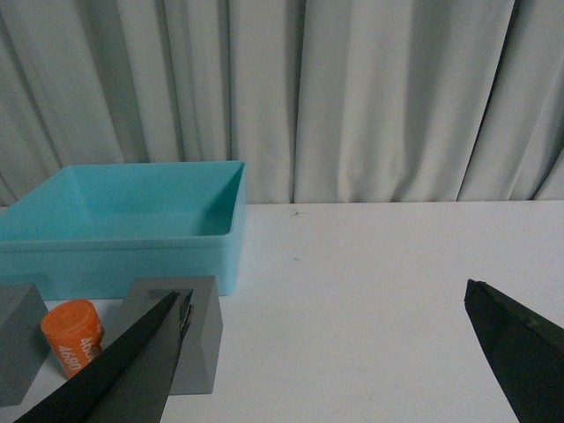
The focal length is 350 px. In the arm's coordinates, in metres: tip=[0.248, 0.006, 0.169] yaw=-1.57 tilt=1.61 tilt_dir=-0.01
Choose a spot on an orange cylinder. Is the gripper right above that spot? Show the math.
Orange cylinder: pixel (73, 330)
Going straight down, the gripper lands: below the picture
Offset right in the picture ≈ -0.208 m
Offset up in the picture ≈ 0.162 m
Picture right, in the arm's axes = (cos(yaw), sin(yaw)) = (cos(-1.57), sin(-1.57)) = (0.001, -1.000)
Picture up, in the arm's axes = (-sin(yaw), cos(yaw)) = (1.000, 0.001)
Move = offset right × picture right + offset up × picture up = -0.208 × (0.001, -1.000) + 0.162 × (1.000, 0.001) = (0.162, 0.208) m
Goal = tip + move = (0.248, 0.006) + (0.162, 0.208) = (0.410, 0.214) m
Distance to move = √(0.162² + 0.208²) = 0.264 m
Lined up (within 0.02 m)? 0.264 ≥ 0.02, so no
